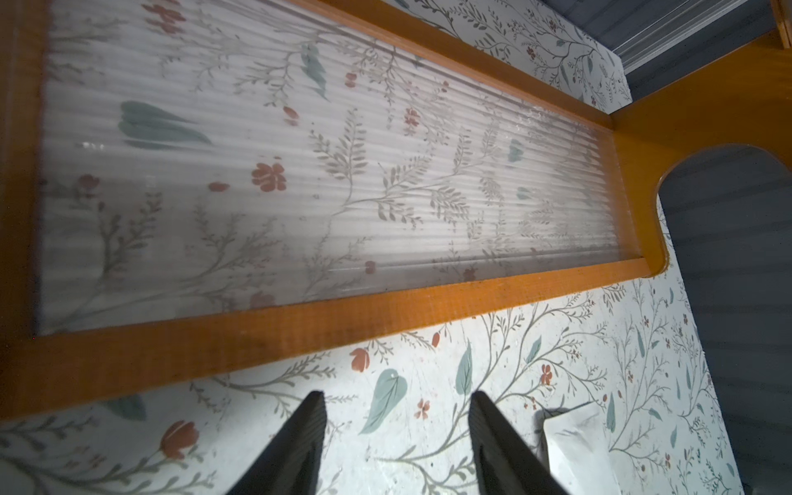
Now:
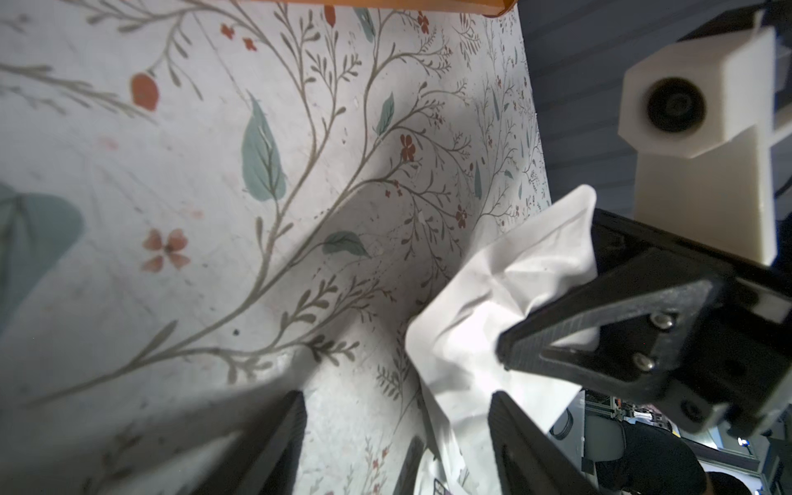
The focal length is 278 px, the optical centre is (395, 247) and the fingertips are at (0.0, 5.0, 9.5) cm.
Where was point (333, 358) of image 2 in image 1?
out of view
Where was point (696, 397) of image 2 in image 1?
out of view
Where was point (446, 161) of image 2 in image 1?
[578, 388]
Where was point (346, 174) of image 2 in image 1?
[502, 387]
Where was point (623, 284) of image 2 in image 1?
out of view
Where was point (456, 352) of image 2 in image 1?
out of view
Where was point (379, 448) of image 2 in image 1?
out of view
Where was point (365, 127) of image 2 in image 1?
[519, 358]
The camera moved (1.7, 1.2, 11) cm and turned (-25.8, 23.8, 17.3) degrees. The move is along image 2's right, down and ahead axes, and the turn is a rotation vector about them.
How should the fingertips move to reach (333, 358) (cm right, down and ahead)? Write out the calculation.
In image 1: out of view, so can't triangulate
Depth ≈ 11.2 cm
Right of the camera ≈ -2.5 cm
Down from the camera ≈ 4.2 cm
From the fingertips = (right, down, depth) − fingertips = (-2.5, 4.2, 11.2) − (0.0, 5.0, 9.5) = (-2.5, -0.8, 1.7) cm
Between the fingers? no
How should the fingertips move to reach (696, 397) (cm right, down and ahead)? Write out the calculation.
In image 1: out of view, so can't triangulate
Depth ≈ 10.7 cm
Right of the camera ≈ 11.7 cm
Down from the camera ≈ 5.4 cm
From the fingertips = (right, down, depth) − fingertips = (11.7, 5.4, 10.7) − (0.0, 5.0, 9.5) = (11.7, 0.4, 1.2) cm
Between the fingers? no
